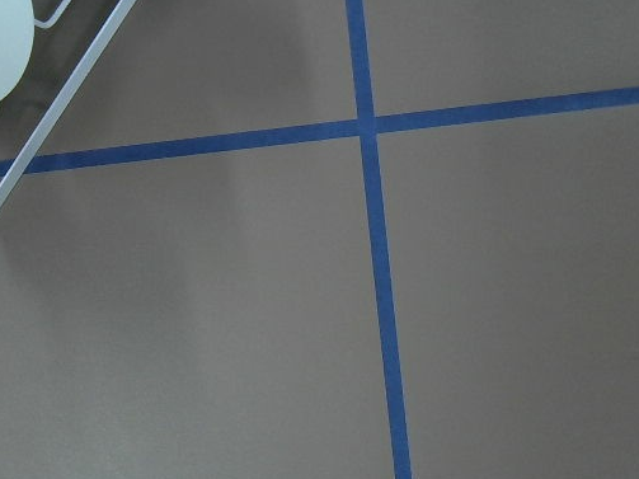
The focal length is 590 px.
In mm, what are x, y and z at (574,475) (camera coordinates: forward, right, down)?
(356, 152, 141)

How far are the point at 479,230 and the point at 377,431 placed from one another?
13.5cm

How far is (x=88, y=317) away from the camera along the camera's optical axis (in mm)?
356

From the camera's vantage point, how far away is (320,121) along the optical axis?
1.150 feet

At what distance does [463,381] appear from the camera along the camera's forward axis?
0.355 m

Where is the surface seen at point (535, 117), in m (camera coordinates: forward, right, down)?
(0.349, 0.126, -0.071)

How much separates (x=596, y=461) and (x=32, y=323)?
1.150 feet

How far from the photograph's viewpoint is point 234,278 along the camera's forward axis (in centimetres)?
35.4

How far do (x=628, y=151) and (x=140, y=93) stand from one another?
288 mm

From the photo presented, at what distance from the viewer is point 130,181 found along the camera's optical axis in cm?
35.3

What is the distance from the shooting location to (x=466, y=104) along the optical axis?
0.349 m

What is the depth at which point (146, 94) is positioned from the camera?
0.351 metres

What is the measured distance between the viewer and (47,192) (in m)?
0.354

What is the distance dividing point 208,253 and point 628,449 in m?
0.275

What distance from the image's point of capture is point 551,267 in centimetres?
35.2

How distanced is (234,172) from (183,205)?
0.037 meters

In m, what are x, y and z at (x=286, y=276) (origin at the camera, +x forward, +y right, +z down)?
(0.354, -0.020, 0.022)
